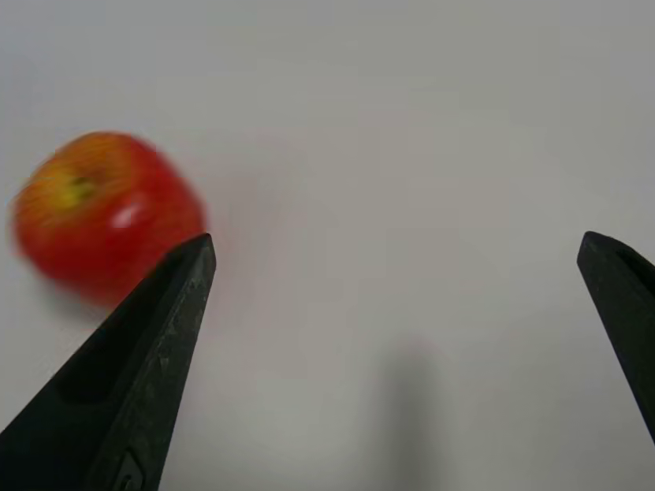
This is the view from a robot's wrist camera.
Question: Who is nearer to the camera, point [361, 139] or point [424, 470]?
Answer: point [424, 470]

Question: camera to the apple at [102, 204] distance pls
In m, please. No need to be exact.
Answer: 0.23

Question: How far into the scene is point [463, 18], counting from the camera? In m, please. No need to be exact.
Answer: 0.31

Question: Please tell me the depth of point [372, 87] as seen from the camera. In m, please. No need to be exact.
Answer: 0.31

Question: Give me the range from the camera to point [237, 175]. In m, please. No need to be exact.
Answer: 0.30

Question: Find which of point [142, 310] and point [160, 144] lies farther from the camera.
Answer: point [160, 144]

